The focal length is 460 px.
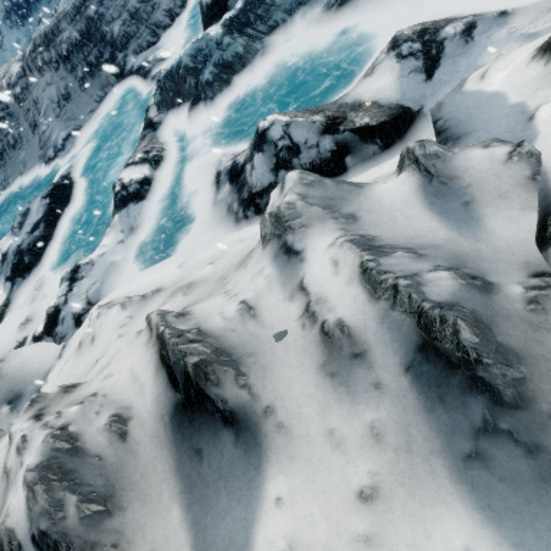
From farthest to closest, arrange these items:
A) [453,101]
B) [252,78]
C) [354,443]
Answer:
[252,78]
[453,101]
[354,443]

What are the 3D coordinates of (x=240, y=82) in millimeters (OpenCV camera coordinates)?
(-555, -2776, 7170)

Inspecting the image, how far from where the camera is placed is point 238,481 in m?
2.44

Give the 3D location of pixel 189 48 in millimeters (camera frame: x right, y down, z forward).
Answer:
(-1440, -3590, 7830)

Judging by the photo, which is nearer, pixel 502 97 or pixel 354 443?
pixel 354 443

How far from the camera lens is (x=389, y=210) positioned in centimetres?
308

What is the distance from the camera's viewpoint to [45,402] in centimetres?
334

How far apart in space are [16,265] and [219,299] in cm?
633

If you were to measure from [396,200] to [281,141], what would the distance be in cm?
194

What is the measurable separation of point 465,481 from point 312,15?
658 cm

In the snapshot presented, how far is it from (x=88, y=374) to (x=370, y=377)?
9.16 feet

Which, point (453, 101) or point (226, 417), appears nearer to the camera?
point (226, 417)

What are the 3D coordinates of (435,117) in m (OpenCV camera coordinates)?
(1.34, -1.31, 4.28)

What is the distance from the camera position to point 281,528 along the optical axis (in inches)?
84.6

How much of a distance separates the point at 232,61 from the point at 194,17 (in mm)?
4166

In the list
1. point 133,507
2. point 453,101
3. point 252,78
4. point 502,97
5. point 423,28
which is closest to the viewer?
point 133,507

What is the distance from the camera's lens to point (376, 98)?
4.72 meters

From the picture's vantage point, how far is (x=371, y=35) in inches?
237

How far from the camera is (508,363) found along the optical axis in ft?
6.76

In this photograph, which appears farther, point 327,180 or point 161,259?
point 161,259

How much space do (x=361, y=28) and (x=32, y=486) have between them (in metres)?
6.13

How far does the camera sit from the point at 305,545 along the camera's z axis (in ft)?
6.72

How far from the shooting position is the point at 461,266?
248 cm
